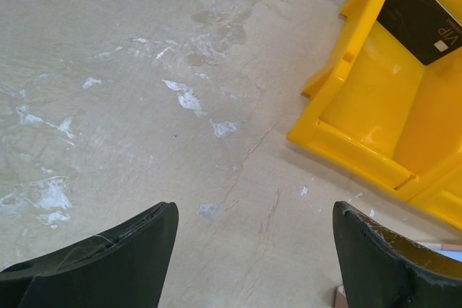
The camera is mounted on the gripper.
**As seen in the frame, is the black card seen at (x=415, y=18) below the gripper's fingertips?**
no

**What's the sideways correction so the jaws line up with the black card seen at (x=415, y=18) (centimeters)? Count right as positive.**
14.1

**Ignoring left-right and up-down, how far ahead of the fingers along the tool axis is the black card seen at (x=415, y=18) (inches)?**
8.0

